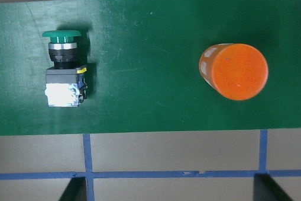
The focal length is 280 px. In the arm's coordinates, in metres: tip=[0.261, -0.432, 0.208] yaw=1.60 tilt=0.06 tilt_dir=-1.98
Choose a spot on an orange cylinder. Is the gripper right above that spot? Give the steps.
Orange cylinder: at (234, 71)
Going straight down, the gripper lands at: (166, 122)
Gap right in the image: about 0.055 m
Gap up in the image: about 0.058 m
Image right, in the arm's axes = (cos(yaw), sin(yaw)) = (cos(1.60), sin(1.60)) = (-0.029, 1.000)
Image up, in the arm's axes = (-sin(yaw), cos(yaw)) = (-1.000, -0.029)
Move = gap right * image right + gap up * image up = 0.055 * (-0.029, 1.000) + 0.058 * (-1.000, -0.029) = (-0.060, 0.053) m
Goal = tip + move = (0.261, -0.432) + (-0.060, 0.053) = (0.201, -0.379) m
Distance to move = sqrt((-0.060)^2 + 0.053^2) = 0.080 m
Lined up (within 0.02 m)? 0.080 >= 0.02, so no
